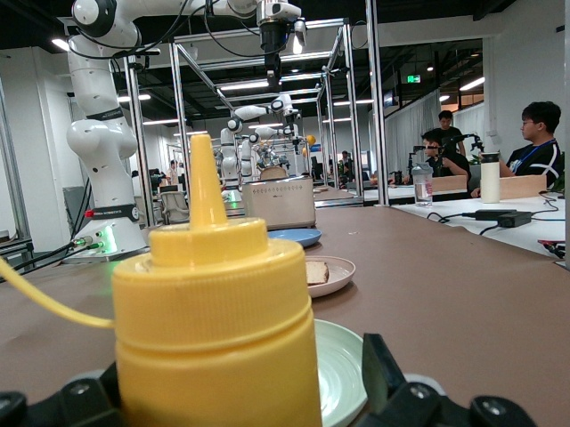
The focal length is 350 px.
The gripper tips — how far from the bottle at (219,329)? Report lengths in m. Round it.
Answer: 0.08 m
